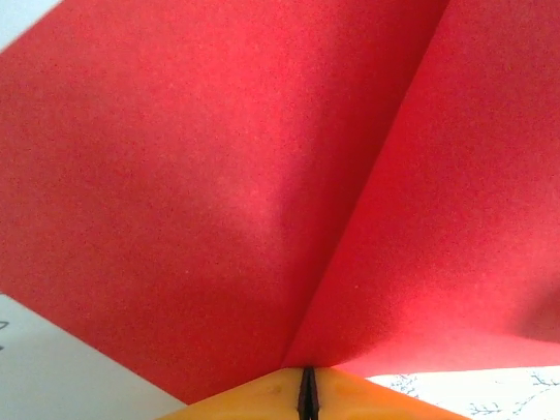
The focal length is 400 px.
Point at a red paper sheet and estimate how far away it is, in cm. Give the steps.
Pixel: (175, 143)
Edges: (7, 50), (350, 209)
Size in the image = sqrt((350 - 7)^2 + (209 - 50)^2) = 378 px
Physical size ≈ 6.1 cm
Depth = focal length * physical size / size in the image = 400 * 6.1 / 378 = 6.5 cm
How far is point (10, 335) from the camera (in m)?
0.06
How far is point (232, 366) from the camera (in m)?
0.08
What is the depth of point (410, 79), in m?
0.08
